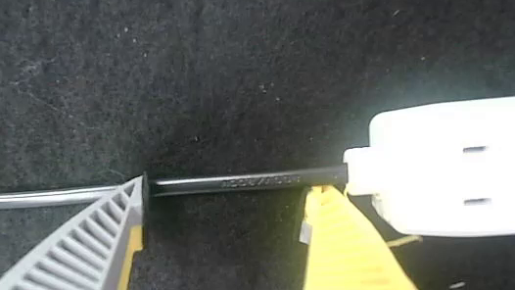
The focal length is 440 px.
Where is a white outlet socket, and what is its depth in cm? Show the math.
Location: (444, 168)
Opposite edges: (430, 105), (430, 235)
Apparent span = 235 - 105 = 130 px
True span ≈ 3.0 cm
Depth = focal length * true span / apparent span = 440 * 3.0 / 130 = 10.2 cm
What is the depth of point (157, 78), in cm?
11.8
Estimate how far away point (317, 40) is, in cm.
11.4
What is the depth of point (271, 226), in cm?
12.2
